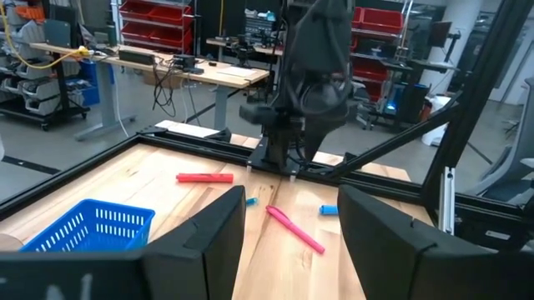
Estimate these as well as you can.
**Question:** In which vertical direction within the image would the gripper move toward the blue marker at x=327, y=209?
**Answer:** down

**Question:** Which sideways direction is toward the blue marker at x=327, y=209 for the gripper, left or right?
**Answer:** right

**Question:** In a straight line, is the pink marker at x=273, y=211 more than 30 cm from where the gripper's fingertips are?
**Answer:** yes

**Question:** Would the fingertips undershoot the level of the blue marker at x=327, y=209 were the gripper moved 60 cm forward along its axis?
**Answer:** no

